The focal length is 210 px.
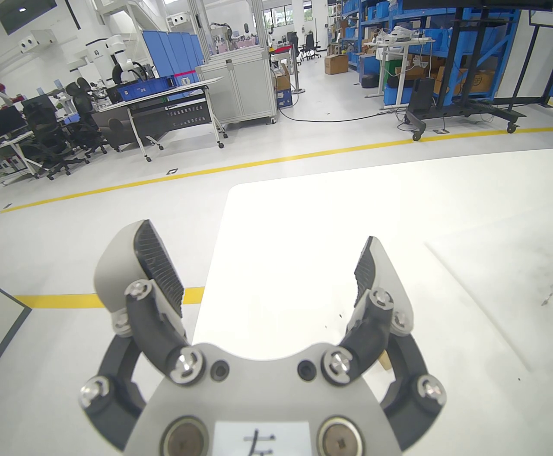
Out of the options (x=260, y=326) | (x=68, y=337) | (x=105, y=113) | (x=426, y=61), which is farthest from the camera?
(x=105, y=113)

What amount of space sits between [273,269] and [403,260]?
7.85 inches

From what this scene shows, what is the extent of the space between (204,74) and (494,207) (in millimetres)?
3224

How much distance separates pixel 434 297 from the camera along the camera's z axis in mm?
263

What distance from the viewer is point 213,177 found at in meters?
2.005

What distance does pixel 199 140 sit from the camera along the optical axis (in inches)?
111.98

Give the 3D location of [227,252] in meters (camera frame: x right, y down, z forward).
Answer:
(-0.074, 0.044, 0.376)

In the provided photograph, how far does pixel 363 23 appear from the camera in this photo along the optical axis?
3571mm

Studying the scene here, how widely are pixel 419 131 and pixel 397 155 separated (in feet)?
1.144

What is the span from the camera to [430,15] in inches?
75.05

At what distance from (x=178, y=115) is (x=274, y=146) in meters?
1.326

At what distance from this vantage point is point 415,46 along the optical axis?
2.252 metres

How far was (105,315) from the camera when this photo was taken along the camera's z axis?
1.114 metres

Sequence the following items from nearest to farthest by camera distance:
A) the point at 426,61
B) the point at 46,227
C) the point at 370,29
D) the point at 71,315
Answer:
the point at 71,315 < the point at 46,227 < the point at 426,61 < the point at 370,29

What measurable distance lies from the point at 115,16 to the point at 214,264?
778.3 cm

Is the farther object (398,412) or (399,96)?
(399,96)

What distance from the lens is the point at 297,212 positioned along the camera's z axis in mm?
418

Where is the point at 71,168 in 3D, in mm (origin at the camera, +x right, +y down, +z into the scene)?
(-3116, -953, 3087)

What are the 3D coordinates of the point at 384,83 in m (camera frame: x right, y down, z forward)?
(1.740, -2.177, 2.972)

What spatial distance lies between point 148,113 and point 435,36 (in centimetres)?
342.8

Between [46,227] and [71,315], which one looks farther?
[46,227]

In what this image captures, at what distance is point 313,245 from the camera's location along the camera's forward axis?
356 mm

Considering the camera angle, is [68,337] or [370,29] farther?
[370,29]
